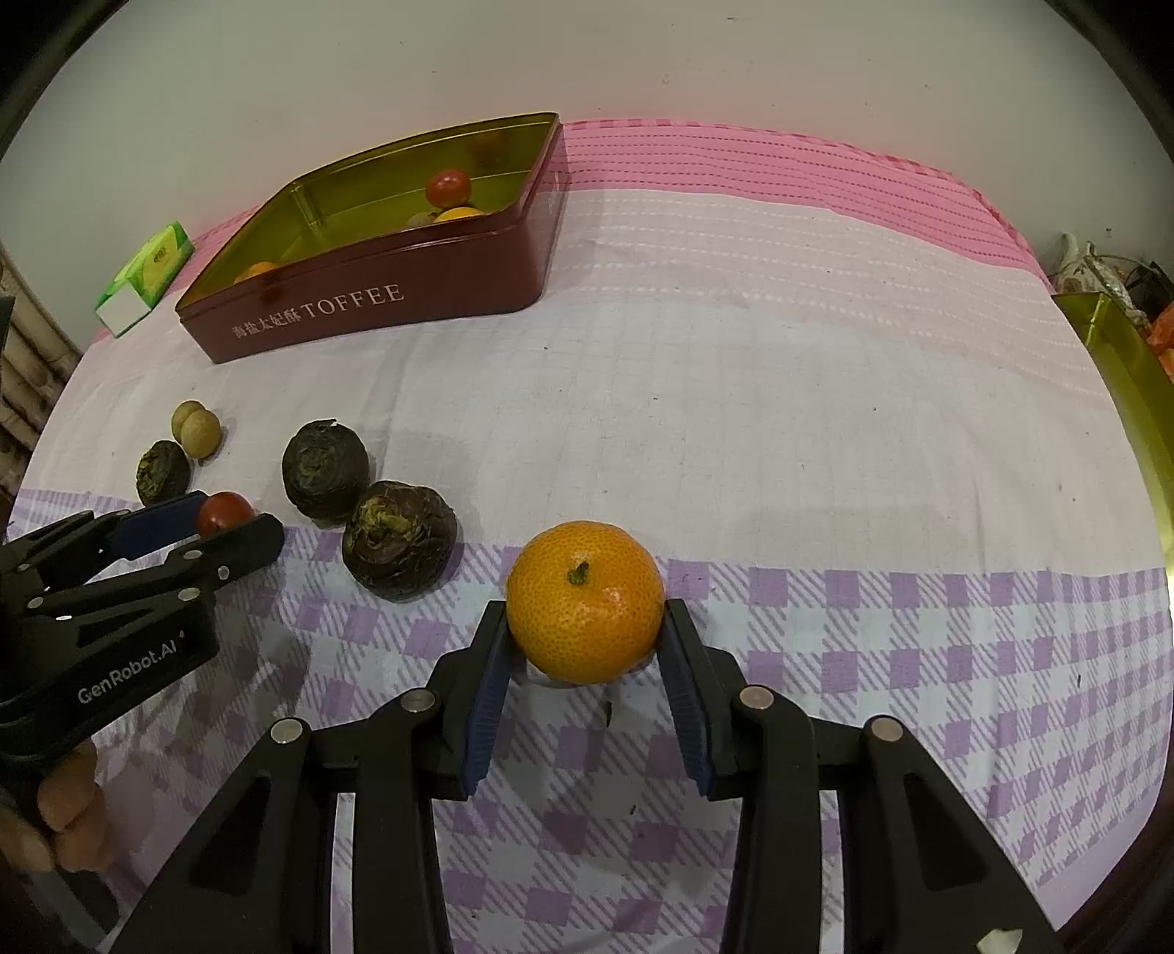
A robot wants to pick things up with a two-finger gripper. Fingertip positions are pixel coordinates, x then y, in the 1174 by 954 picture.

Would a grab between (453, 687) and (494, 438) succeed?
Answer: No

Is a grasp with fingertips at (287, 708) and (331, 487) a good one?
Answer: No

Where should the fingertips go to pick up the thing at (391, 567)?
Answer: [[350, 616], [461, 473]]

